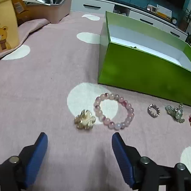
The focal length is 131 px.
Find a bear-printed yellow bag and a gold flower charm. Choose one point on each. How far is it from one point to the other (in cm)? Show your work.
Bear-printed yellow bag: at (0, 23), depth ≈ 18.7 cm
Gold flower charm: at (84, 122), depth ≈ 14.7 cm
Gap in the image plane ≈ 23.4 cm
Depth gap = 18.7 − 14.7 = 4.0 cm
Total distance = √(gap in the image plane² + depth gap²) = √(23.4² + 4.0²) = 23.7 cm
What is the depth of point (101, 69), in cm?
19.0
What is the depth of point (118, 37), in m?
0.324
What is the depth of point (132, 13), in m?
1.450
